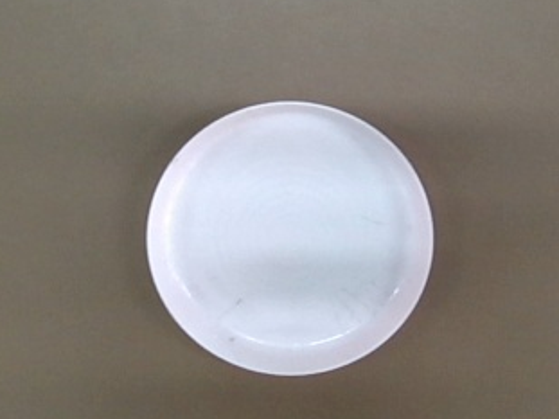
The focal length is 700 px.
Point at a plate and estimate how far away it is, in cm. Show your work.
Pixel: (290, 234)
Edges: (148, 238), (432, 238)
Size in pixels = 432 - 148 = 284 px
Real size ≈ 18.6 cm
Depth = focal length * real size / size in pixels = 700 * 18.6 / 284 = 45.8 cm
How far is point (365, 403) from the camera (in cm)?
50.0
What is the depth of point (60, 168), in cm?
45.2
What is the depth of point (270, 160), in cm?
45.4
